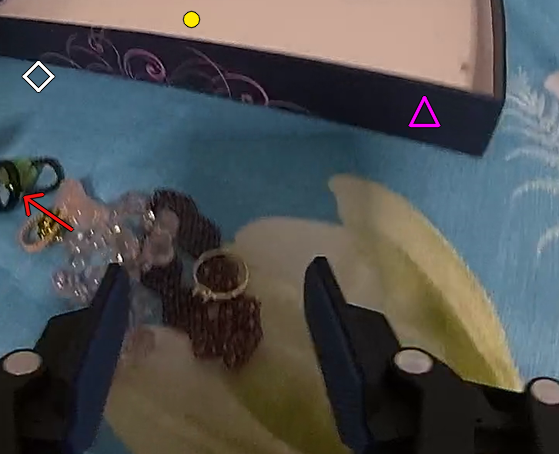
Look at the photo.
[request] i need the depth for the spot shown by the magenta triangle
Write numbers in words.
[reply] One hundred seventy-two millimetres
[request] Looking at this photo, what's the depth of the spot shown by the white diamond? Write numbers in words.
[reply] Two hundred twenty millimetres
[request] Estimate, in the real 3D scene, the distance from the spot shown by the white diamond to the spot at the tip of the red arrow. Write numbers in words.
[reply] Eighty-seven millimetres
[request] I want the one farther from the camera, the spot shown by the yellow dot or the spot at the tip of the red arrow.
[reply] The spot shown by the yellow dot
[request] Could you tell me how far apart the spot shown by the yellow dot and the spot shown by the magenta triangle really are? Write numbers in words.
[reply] One hundred forty-five millimetres
